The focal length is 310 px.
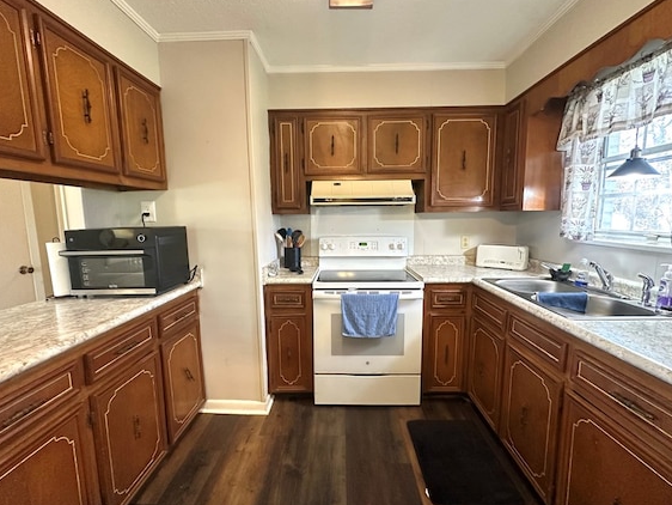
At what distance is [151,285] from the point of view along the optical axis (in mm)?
1657

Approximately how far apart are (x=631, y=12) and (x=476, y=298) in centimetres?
162

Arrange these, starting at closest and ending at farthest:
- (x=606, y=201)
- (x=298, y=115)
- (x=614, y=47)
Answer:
1. (x=614, y=47)
2. (x=606, y=201)
3. (x=298, y=115)

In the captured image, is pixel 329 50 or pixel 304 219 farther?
pixel 304 219

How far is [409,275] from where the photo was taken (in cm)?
243

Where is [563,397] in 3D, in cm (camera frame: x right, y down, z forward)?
(94, 60, 128)

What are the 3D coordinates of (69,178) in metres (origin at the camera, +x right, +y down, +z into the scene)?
(-1.22, -0.34, 1.44)

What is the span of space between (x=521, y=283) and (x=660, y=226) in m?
0.72

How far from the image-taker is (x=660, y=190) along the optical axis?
1578 millimetres

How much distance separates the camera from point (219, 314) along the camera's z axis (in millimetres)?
2142

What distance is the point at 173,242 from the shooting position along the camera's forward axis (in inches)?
73.4

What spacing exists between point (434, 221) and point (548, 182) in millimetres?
874

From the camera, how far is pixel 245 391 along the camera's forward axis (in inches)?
86.5

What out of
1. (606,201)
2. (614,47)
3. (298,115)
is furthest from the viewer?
(298,115)

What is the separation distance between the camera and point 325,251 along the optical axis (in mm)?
2686

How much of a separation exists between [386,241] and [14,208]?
2.33 metres

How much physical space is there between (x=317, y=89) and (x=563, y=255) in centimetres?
220

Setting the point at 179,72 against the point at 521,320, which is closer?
the point at 521,320

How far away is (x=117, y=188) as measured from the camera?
196 centimetres

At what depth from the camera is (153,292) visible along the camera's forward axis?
1660mm

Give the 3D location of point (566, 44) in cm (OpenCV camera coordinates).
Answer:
(131, -118, 177)

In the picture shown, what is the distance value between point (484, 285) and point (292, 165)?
1.66 m

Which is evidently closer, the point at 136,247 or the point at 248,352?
the point at 136,247
